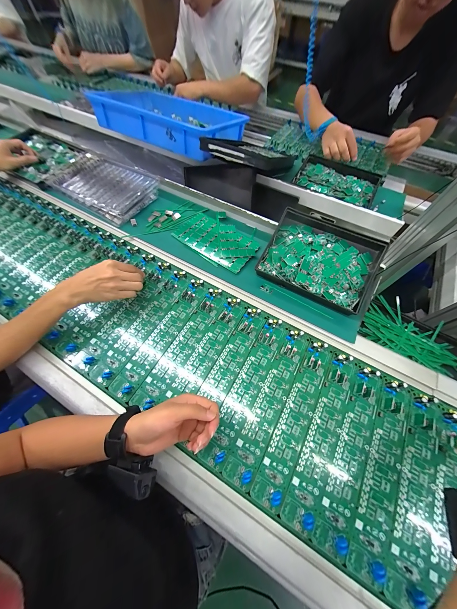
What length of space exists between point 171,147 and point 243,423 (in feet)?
2.435

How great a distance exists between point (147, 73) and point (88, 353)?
1.498m

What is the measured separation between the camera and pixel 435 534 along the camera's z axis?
28.2 centimetres

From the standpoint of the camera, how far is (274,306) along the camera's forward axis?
0.445 meters

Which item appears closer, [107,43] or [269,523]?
[269,523]

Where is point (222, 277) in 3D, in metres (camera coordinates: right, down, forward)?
(-0.014, -0.063, 0.473)

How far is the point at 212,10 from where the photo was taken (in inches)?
28.92

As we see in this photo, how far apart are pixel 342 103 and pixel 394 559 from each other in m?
1.342

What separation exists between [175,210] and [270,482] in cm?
63.5

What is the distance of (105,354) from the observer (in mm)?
395

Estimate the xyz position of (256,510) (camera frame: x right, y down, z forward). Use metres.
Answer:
(0.040, 0.295, 0.289)

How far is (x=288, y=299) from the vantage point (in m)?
0.448

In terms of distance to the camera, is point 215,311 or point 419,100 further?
point 419,100

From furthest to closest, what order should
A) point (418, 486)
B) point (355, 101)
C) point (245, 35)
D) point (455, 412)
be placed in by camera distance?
1. point (355, 101)
2. point (245, 35)
3. point (455, 412)
4. point (418, 486)

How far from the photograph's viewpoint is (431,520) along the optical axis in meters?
0.289

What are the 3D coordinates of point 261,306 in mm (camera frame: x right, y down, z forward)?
(72, 4, 445)

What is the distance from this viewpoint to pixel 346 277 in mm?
433

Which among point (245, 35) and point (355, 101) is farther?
point (355, 101)

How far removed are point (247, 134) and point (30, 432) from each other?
1.296 metres

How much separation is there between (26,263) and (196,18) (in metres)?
1.057

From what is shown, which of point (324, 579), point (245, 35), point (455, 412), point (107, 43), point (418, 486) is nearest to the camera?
point (324, 579)

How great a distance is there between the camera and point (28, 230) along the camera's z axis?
54.8 cm

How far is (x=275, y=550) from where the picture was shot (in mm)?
265
